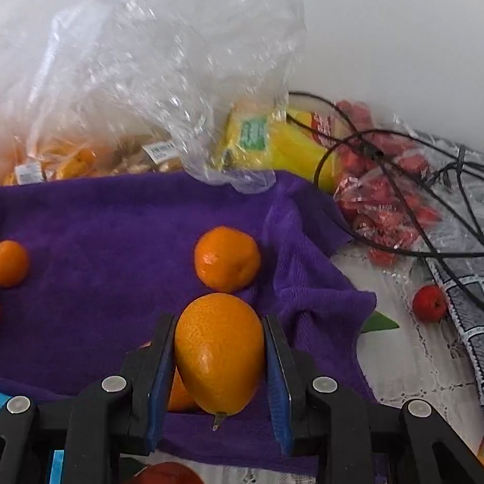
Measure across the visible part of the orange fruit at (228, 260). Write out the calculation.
Actual size ≈ 4.4 cm
Edge pixels: (195, 247), (257, 272)
Size in the image = √((257 − 195)² + (272 − 247)²) = 67 px
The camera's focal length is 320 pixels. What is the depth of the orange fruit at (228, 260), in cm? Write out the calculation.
Distance = focal length × actual size ÷ size in the image = 320 × 4.4 ÷ 67 = 21.0 cm
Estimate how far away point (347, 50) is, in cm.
29.6
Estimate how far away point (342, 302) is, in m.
0.165
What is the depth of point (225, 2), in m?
0.156
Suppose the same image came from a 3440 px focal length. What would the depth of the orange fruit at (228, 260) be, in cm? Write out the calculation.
Distance = focal length × actual size ÷ size in the image = 3440 × 4.4 ÷ 67 = 225.9 cm
